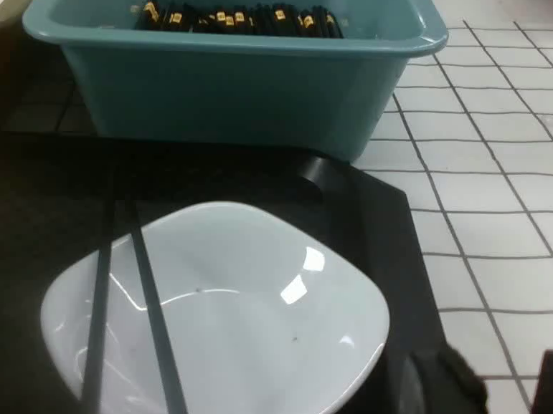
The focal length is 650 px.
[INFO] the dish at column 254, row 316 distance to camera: 29.7 centimeters
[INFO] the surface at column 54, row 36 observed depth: 33.8 centimeters
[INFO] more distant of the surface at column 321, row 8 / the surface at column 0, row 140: the surface at column 321, row 8
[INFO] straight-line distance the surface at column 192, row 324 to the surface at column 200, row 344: 1.1 centimeters
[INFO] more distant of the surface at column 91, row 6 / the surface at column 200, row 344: the surface at column 91, row 6
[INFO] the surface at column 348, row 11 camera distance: 58.6 centimeters
